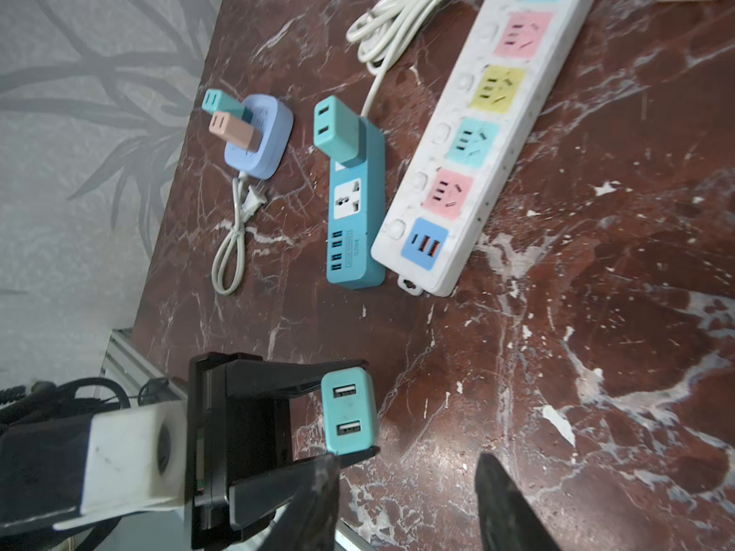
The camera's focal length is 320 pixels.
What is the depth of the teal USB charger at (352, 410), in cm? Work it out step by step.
True span ≈ 2.8 cm
Edge pixels: (323, 413), (375, 408)
Span in the image = √((375 - 323)² + (413 - 408)²) = 52 px
Distance = focal length × true span / span in the image = 320 × 2.8 / 52 = 17.2 cm
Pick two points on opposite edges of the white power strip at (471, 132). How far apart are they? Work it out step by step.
True span ≈ 8.1 cm
Edge pixels: (433, 114), (517, 154)
Span in the image = √((517 - 433)² + (154 - 114)²) = 93 px
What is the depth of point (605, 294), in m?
0.22
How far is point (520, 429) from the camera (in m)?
0.23
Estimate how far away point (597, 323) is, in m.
0.22
